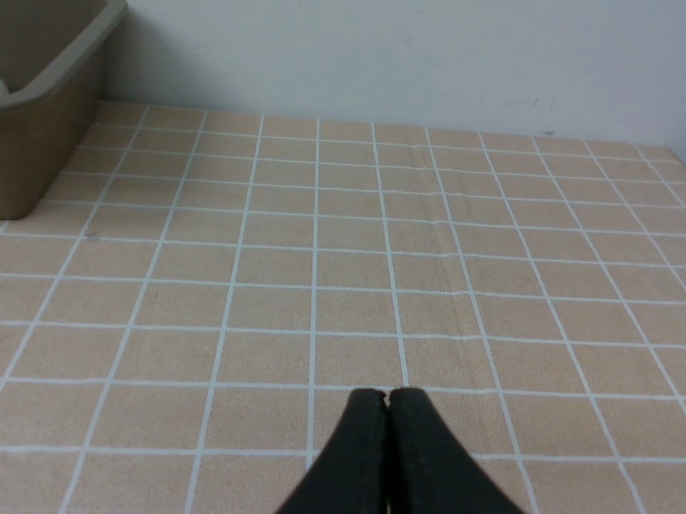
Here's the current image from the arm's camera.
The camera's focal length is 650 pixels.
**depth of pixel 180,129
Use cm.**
Around 54.6 cm.

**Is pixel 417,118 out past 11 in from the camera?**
Yes.

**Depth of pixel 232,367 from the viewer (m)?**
0.334 m from the camera.

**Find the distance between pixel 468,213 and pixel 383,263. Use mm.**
Looks like 95 mm.

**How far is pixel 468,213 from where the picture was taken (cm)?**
I'd estimate 47.5 cm.

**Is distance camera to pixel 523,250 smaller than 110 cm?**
Yes.

